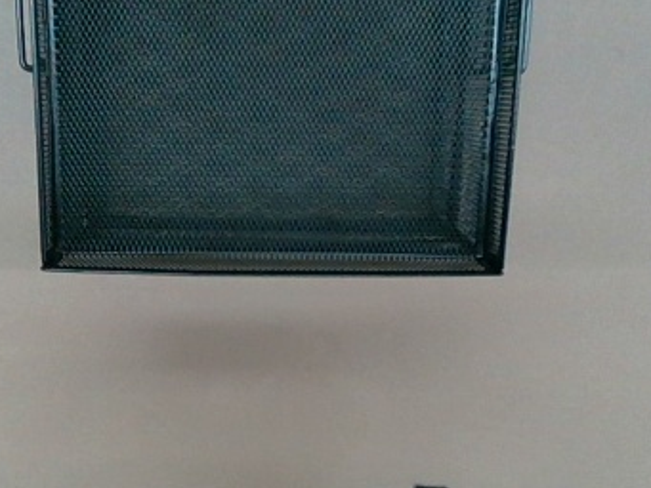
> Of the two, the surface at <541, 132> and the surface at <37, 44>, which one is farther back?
the surface at <541, 132>
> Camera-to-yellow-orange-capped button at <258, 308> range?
I'd need a view that shows the yellow-orange-capped button, and this one doesn't.
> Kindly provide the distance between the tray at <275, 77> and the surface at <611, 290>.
29.8 cm
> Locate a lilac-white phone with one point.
I can't find the lilac-white phone in this picture.
